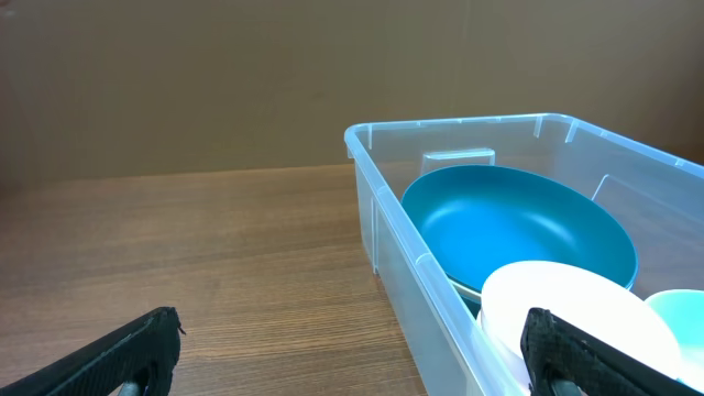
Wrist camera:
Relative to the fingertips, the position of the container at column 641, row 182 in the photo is higher.
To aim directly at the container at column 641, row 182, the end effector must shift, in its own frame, down.
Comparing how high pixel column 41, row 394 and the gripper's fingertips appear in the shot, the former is lower.
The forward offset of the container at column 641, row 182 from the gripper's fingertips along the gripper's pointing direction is 0.237 m.
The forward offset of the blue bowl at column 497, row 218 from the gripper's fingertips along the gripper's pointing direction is 0.278 m.
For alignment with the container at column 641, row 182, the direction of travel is right.
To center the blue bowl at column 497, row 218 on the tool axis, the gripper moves 0.161 m right and 0.123 m down.
